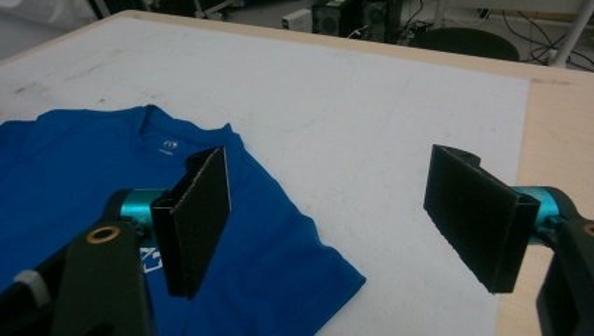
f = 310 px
distance from camera to pixel (27, 188) (centimeters): 30.3
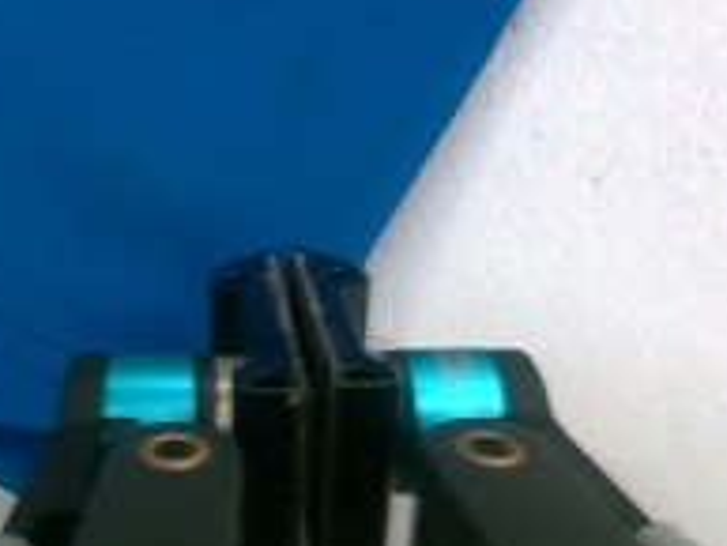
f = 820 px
distance from camera to pixel (578, 310) (centimeters): 13.1
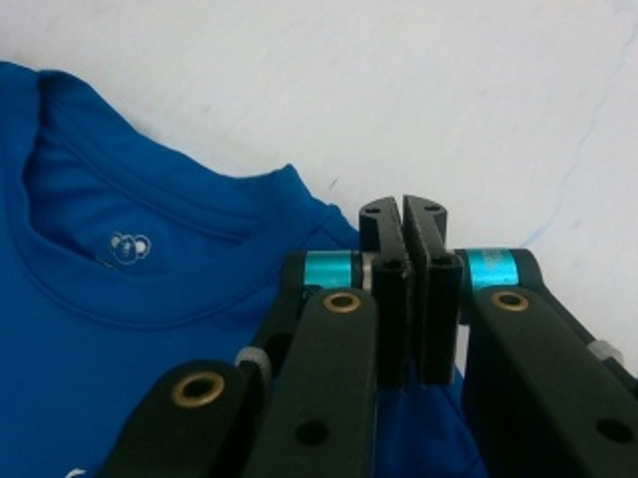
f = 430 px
distance from camera to pixel (337, 299) (centimeters): 7.5
